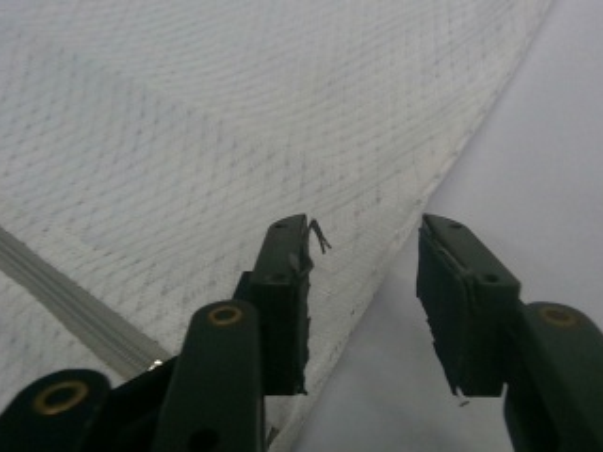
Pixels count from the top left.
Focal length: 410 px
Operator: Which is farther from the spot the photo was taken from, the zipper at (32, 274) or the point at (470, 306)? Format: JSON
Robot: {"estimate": "zipper at (32, 274)"}
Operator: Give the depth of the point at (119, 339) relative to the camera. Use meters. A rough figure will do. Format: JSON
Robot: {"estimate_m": 0.11}
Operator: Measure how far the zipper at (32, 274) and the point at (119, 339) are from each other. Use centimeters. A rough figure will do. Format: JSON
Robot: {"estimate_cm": 4}
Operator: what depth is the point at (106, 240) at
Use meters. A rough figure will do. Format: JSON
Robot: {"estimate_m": 0.13}
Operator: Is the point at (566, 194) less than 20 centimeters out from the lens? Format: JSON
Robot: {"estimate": true}
